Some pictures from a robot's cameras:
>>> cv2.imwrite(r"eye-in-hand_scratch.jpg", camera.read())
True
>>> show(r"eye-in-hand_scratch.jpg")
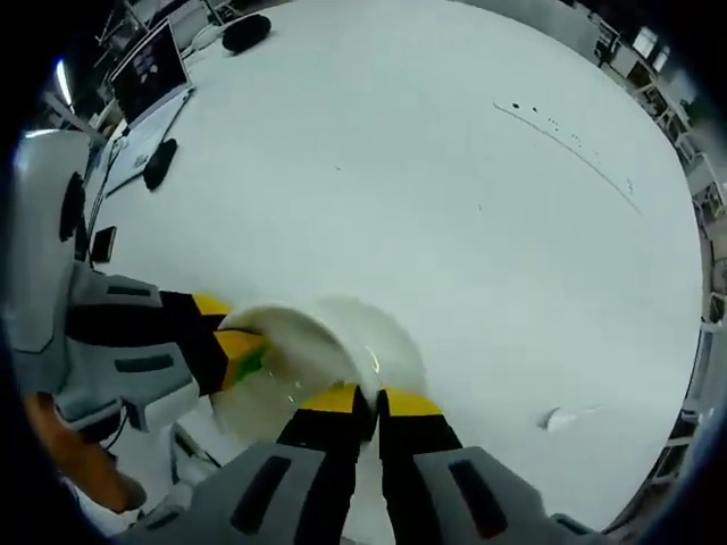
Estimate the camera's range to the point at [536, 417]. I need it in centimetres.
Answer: 16.6 cm.
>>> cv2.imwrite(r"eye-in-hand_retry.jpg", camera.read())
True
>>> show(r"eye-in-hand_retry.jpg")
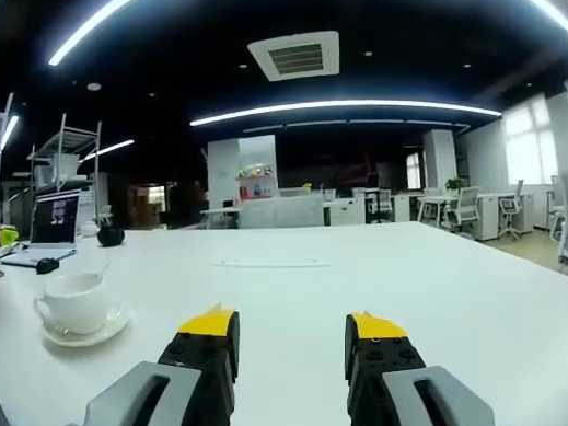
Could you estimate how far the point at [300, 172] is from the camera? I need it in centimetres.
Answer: 505.9 cm.
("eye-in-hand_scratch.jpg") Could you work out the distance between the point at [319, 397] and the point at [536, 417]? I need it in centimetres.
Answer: 22.8 cm.
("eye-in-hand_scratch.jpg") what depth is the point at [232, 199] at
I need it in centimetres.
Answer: 24.4 cm.
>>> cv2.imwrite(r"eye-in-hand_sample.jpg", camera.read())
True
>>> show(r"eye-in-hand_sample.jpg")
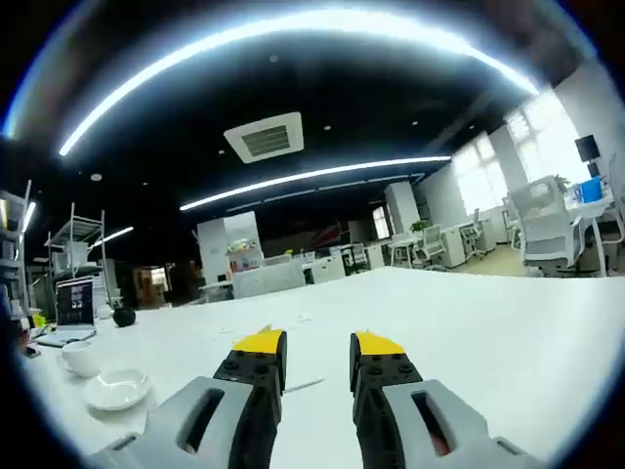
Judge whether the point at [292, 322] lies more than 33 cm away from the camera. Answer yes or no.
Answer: Yes.
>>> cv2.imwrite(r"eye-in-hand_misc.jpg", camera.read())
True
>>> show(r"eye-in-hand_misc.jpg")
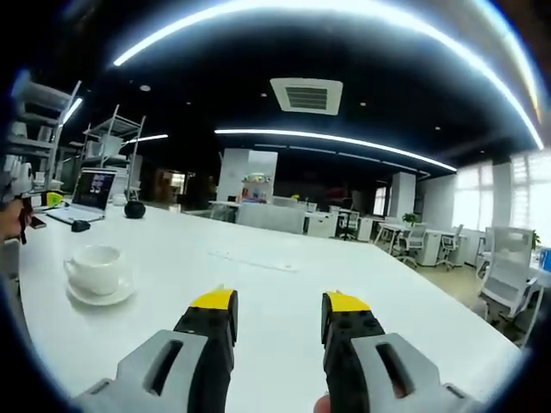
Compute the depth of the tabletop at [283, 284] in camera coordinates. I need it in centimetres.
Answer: 41.6 cm.
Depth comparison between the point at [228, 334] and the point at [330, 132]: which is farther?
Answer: The point at [330, 132].
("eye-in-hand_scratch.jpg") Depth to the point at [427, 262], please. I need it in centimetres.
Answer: 20.6 cm.
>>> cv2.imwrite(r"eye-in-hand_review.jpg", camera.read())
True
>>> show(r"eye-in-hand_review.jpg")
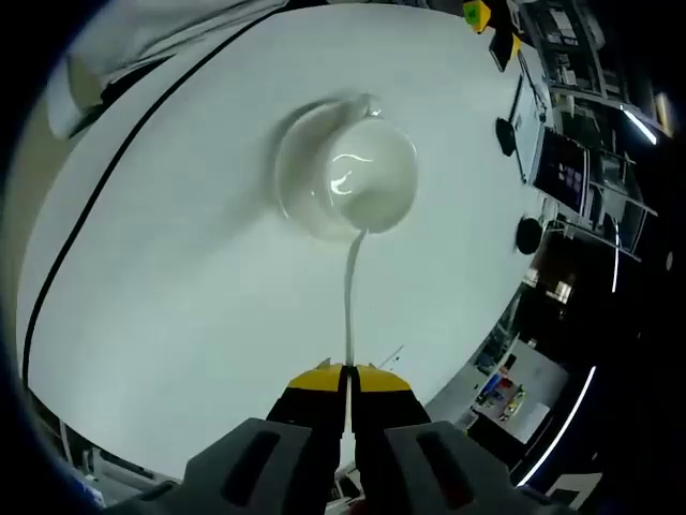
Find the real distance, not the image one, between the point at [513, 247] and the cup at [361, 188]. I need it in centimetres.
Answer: 74.4 cm.
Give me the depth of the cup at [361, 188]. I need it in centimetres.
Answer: 22.3 cm.
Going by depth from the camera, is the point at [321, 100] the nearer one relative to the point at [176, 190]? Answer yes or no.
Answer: No.
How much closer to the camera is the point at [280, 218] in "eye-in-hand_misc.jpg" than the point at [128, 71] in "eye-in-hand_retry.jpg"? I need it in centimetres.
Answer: 79.4 cm.
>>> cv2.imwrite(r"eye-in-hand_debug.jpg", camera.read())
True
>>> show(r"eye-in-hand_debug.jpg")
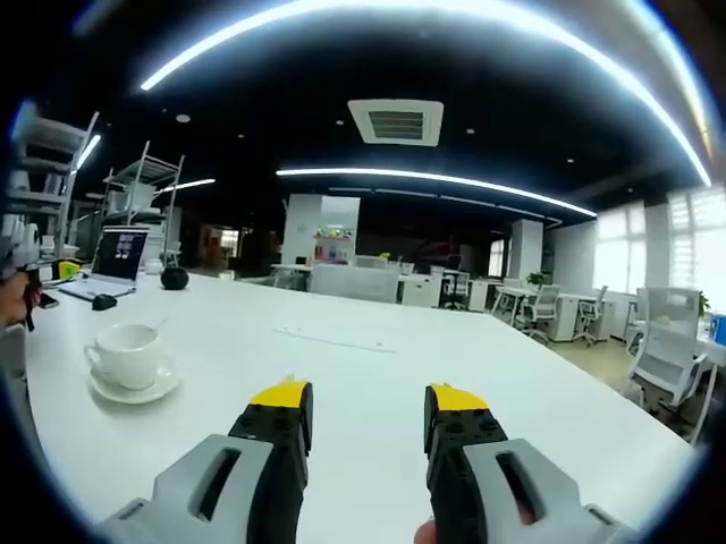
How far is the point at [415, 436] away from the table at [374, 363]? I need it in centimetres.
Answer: 21.8 cm.
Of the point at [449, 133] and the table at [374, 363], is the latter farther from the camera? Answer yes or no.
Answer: No.
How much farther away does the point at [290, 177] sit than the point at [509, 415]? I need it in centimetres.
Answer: 425.6 cm.
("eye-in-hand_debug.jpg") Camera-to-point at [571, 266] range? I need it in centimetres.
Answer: 384.0 cm.
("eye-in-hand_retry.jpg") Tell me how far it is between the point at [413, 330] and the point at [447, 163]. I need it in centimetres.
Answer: 592.0 cm.
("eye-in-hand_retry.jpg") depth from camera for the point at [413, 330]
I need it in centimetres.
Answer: 22.5 cm.
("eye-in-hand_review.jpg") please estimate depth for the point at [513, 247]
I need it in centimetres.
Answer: 66.6 cm.
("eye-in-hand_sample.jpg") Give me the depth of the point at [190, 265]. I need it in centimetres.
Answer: 500.0 cm.
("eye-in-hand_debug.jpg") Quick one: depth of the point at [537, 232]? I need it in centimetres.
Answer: 477.0 cm.
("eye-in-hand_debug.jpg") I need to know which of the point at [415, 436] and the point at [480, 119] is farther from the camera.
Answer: The point at [480, 119].
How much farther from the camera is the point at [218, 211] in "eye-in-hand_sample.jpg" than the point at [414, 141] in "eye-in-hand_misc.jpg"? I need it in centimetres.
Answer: 214.8 cm.
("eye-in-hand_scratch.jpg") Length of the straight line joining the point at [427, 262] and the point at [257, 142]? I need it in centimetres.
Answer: 26.1 cm.
